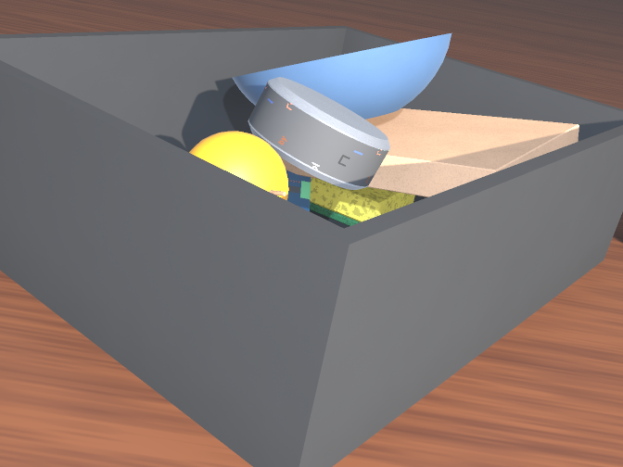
Range to the bowl at (362, 76) in metres?
Answer: 0.496m
Range to the can at (318, 134) in metres?
Answer: 0.410m
Range to the point at (138, 25) in metres?
Answer: 1.145m
